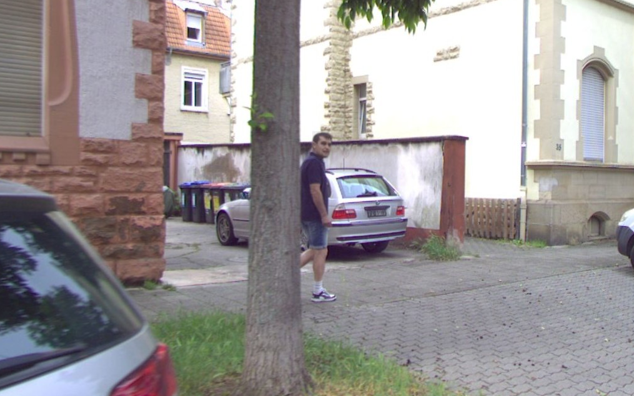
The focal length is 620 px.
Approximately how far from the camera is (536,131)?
12.7m

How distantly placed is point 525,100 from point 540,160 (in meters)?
1.29

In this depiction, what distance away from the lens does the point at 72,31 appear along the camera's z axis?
707 cm

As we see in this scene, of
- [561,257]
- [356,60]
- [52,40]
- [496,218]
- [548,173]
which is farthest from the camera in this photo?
[356,60]

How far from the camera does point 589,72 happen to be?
13.4 metres

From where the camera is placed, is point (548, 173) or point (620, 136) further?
point (620, 136)

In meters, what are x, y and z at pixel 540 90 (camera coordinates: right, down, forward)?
(4.68, -2.16, 12.55)

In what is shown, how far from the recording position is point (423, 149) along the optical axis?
1117cm

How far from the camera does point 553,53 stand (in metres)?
12.3

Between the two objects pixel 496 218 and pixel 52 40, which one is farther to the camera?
pixel 496 218

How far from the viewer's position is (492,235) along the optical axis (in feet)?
44.3

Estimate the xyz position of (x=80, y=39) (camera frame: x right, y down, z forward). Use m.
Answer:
(-2.61, -1.70, 7.15)

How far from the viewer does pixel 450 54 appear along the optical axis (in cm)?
1459

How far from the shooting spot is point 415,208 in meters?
11.4

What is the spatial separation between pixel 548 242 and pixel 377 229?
4518mm

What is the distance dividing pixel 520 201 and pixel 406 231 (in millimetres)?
2993

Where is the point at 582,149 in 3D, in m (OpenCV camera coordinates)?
(5.74, -1.01, 12.94)

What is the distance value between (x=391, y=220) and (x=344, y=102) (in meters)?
8.43

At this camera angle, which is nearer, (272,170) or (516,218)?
(272,170)

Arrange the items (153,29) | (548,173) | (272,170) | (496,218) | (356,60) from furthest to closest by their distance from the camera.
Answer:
(356,60) > (496,218) > (548,173) > (153,29) > (272,170)

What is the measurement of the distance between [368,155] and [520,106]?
359 centimetres

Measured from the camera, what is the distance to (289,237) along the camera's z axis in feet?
11.6

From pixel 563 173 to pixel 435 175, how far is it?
3469mm
